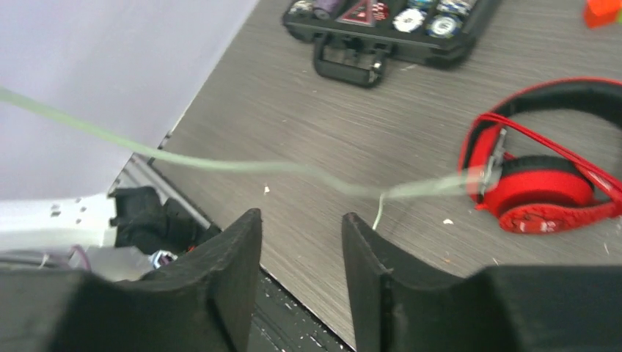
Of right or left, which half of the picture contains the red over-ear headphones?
Right.
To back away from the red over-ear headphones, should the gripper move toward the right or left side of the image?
Left.
